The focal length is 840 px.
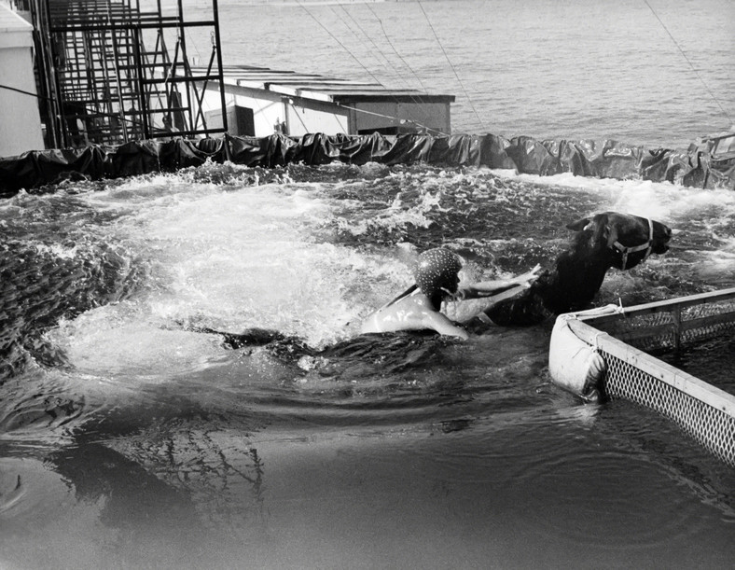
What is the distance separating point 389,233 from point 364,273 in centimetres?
214

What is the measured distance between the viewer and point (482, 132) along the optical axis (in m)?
35.5

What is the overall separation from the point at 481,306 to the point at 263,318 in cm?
246

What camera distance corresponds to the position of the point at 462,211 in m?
14.3

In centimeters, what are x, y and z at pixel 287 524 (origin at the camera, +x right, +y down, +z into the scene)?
(-49, 146, 513)

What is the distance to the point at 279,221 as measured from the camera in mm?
13844

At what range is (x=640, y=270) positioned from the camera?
1074cm

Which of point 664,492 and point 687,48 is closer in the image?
point 664,492

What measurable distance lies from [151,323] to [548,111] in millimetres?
34634

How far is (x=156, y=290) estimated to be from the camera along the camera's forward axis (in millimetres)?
10469

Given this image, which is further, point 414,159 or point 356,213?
point 414,159

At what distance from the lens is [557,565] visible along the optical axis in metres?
4.73

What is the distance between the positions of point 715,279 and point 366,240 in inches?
195

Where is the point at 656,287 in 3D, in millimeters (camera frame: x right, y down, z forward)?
(3515, 34, 10242)

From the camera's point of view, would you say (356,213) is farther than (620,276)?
Yes

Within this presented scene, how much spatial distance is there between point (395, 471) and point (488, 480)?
63 centimetres

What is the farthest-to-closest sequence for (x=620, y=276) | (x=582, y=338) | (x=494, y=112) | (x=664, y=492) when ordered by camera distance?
(x=494, y=112), (x=620, y=276), (x=582, y=338), (x=664, y=492)

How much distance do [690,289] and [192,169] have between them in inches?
431

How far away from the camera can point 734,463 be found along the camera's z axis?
5652mm

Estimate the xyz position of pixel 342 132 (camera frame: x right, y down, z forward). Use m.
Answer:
(-0.64, -3.97, 21.83)

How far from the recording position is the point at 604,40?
7519 cm

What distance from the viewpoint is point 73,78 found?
2417cm

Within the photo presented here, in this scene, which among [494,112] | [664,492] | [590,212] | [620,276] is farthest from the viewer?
[494,112]
